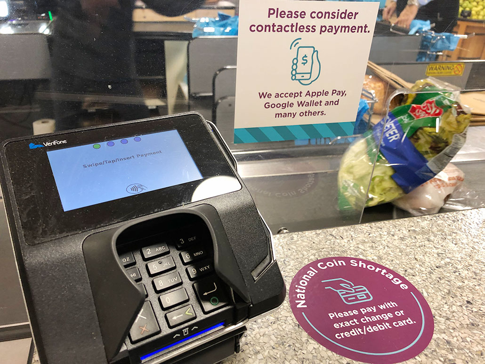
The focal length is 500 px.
[request] Which of pixel (484, 273) and the terminal screen at (121, 168) is the camera farther from?
[reply] pixel (484, 273)
[request] I'd like to know which is nearer the camera: pixel (134, 49) or the terminal keypad at (174, 285).
[reply] terminal keypad at (174, 285)
[request] How much distance separates the camera from pixel (235, 231) (centimeters)? No need to be exact. Leave out the unit.
[reply] 32
[request] Give the depth of pixel (25, 267) relative to the camera. Measure in centimeters. No need to be exact. Leave out the unit.
[reply] 29
